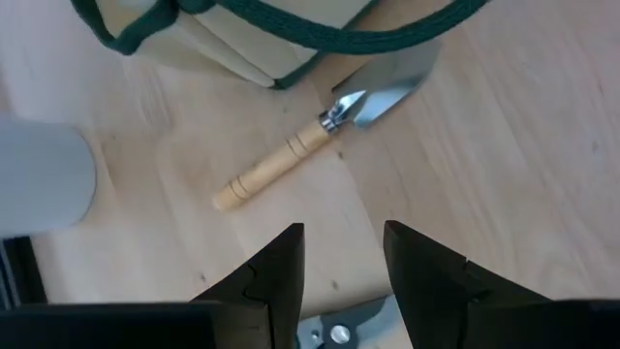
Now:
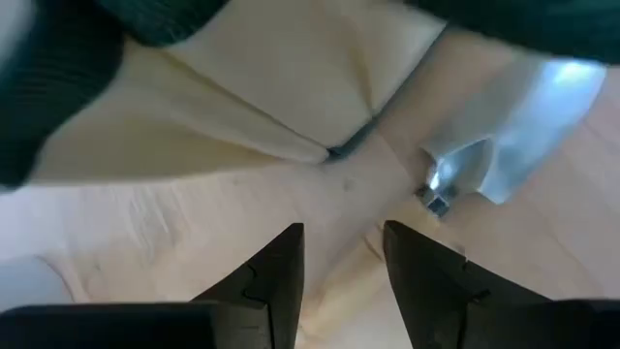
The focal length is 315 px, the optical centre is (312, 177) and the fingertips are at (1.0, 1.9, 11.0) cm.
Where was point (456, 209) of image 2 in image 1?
[340, 130]
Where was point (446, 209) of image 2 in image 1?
[333, 128]
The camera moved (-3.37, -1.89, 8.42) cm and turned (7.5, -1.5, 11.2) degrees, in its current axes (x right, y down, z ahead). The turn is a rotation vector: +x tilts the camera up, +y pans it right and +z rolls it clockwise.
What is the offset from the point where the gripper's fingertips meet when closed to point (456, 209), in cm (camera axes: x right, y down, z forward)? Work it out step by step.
Match in image 1: (340, 130)
Lens distortion: small
With the camera's turn undone = (340, 130) rotated by (-7.5, 1.5, -11.2) degrees = (342, 166)
Disparity in x = 342 - 456 = -114 px
Pixels from centre = 342 - 312 = 30 px
Depth = (focal length * move right - pixels from centre * move ahead) / disparity = (315 * (-3.37) - 30 * 8.42) / (-114) = (-1061.55 - 252.6) / (-114) = -1314.15 / (-114) = 11.5 cm
Right of the camera = (x - centre x) * depth / focal length = (456 - 312) * 11.5 / 315 = 5.3 cm
Down from the camera = (y - centre y) * depth / focal length = (209 - 177) * 11.5 / 315 = 1.2 cm
From the fingertips = (right, down, depth) - fingertips = (5.3, 1.2, 11.5) - (1.0, 1.9, 11.0) = (4.3, -0.7, 0.5) cm
Is that point where the fingertips would close? maybe
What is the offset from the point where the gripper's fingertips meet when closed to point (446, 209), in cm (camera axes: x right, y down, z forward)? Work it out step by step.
Match in image 1: (333, 128)
Lens distortion: small
With the camera's turn undone = (333, 128) rotated by (-7.5, 1.5, -11.2) degrees = (335, 165)
Disparity in x = 335 - 446 = -111 px
Pixels from centre = 335 - 312 = 23 px
Depth = (focal length * move right - pixels from centre * move ahead) / disparity = (315 * (-3.37) - 23 * 8.42) / (-111) = (-1061.55 - 193.66) / (-111) = -1255.21 / (-111) = 11.3 cm
Right of the camera = (x - centre x) * depth / focal length = (446 - 312) * 11.3 / 315 = 4.8 cm
Down from the camera = (y - centre y) * depth / focal length = (209 - 177) * 11.3 / 315 = 1.1 cm
From the fingertips = (right, down, depth) - fingertips = (4.8, 1.1, 11.3) - (1.0, 1.9, 11.0) = (3.8, -0.8, 0.3) cm
Is that point where the fingertips would close? maybe
